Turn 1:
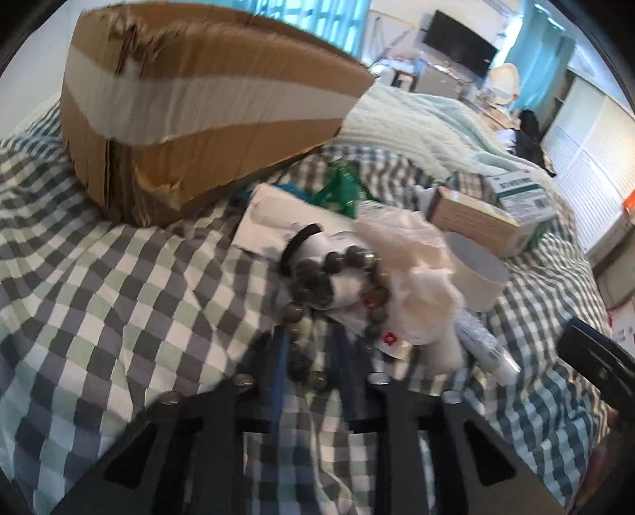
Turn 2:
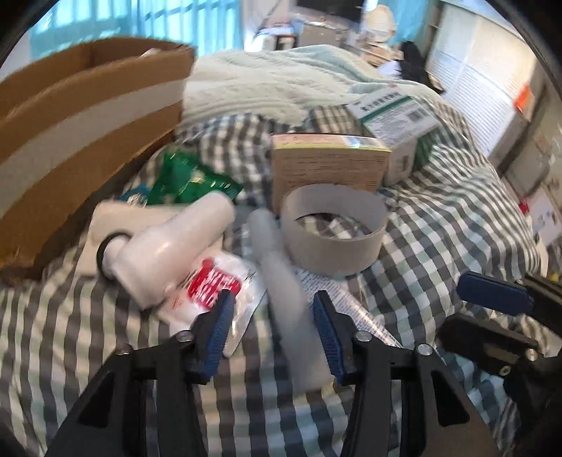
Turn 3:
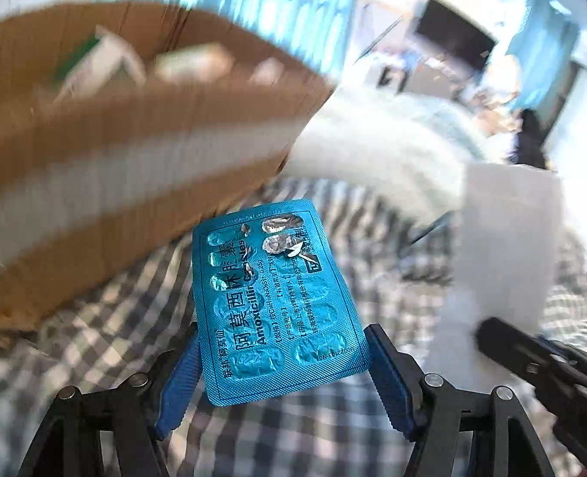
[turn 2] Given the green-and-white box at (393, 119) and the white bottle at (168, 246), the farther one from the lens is the green-and-white box.
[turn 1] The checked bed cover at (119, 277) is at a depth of 0.081m.
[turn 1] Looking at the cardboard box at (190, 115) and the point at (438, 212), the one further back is the point at (438, 212).
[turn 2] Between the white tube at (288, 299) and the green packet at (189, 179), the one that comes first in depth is the white tube.
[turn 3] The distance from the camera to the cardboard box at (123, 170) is 0.080m.
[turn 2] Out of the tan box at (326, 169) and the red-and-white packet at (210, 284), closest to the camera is the red-and-white packet.
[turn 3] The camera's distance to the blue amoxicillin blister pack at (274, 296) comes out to 0.116m.
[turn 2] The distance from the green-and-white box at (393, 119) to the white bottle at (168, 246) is 0.225m.
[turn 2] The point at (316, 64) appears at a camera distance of 0.465m.
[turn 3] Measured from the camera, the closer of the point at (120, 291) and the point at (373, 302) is the point at (120, 291).
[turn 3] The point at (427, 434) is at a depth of 0.048m.
